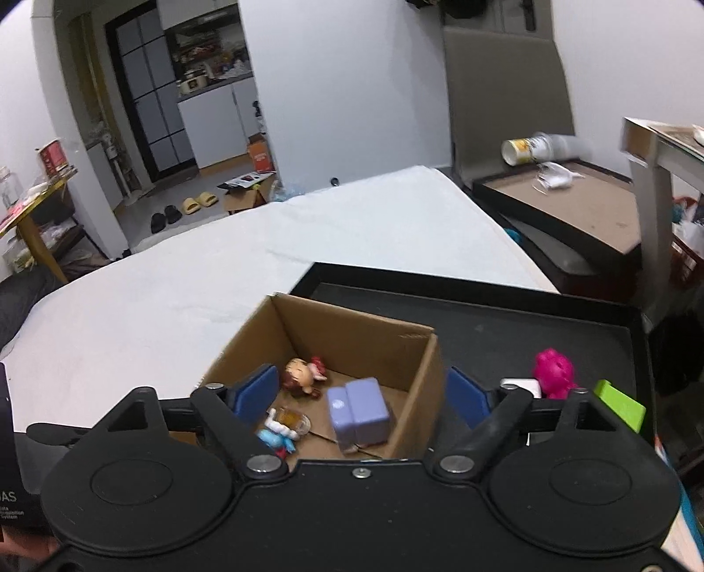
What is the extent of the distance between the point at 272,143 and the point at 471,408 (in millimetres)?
1656

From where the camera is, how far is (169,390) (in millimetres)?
357

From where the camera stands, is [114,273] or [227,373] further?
[114,273]

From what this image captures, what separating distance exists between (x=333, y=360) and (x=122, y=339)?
1.341 ft

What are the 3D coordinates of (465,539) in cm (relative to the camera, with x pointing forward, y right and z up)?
(3.8, 1.6, -3.8)

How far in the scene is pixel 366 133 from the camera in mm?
1541

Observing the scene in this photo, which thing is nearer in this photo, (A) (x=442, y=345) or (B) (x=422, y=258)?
(A) (x=442, y=345)

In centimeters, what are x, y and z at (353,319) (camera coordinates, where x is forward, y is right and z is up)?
(26.5, -0.7, -2.2)

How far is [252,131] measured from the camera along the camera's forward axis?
2428 mm

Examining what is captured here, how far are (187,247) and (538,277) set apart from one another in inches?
26.37

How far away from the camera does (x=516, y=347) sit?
0.324 meters

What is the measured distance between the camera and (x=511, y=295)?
348 mm

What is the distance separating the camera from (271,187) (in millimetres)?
1637

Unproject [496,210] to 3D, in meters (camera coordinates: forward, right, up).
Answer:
(0.592, 0.264, 0.161)

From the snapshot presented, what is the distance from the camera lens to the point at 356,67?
130.8 cm

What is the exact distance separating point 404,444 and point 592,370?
0.770 feet

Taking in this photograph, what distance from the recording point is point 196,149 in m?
2.404

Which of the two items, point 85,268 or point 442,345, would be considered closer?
point 442,345

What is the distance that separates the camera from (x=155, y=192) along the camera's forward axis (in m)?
2.627

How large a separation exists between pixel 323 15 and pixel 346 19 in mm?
109

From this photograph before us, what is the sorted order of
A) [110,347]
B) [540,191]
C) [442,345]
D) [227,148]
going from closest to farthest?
[442,345] → [110,347] → [540,191] → [227,148]

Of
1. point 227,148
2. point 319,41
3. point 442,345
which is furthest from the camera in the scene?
point 227,148

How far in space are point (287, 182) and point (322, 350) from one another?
149.9 centimetres
